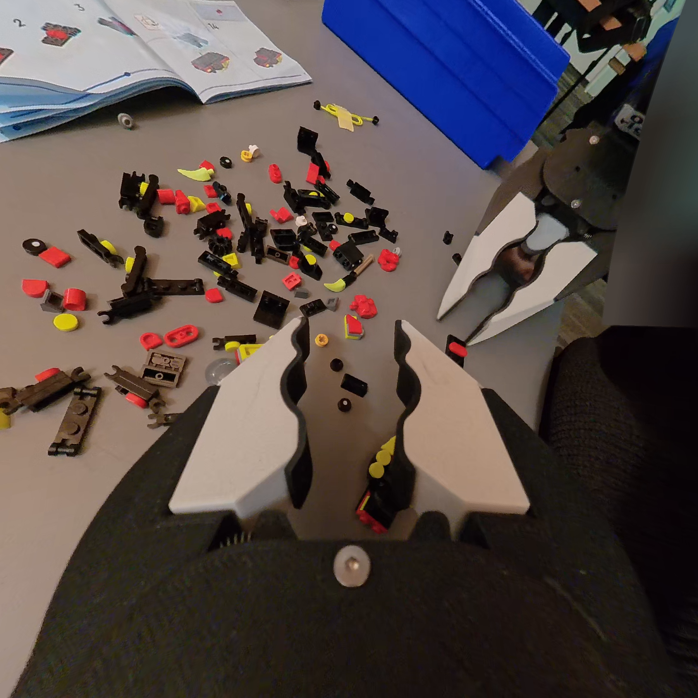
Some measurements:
nearer the camera, the surface at [153, 186] or the surface at [239, 393]: the surface at [239, 393]
farther from viewpoint the surface at [476, 128] vs the surface at [652, 592]: the surface at [476, 128]
the surface at [267, 501] camera depth: 65 mm
real distance the surface at [192, 296] to the surface at [153, 186]: 70 mm
measured distance the surface at [122, 227] to the surface at [476, 128]: 397 mm
range the surface at [652, 592] to the surface at [267, 501]: 221 mm
